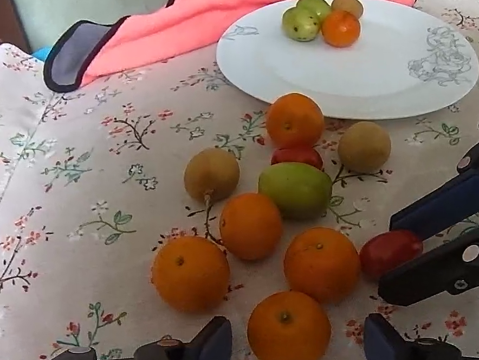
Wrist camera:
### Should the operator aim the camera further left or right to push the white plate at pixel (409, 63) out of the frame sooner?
left

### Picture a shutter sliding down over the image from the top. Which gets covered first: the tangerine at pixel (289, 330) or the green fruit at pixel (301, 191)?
the green fruit

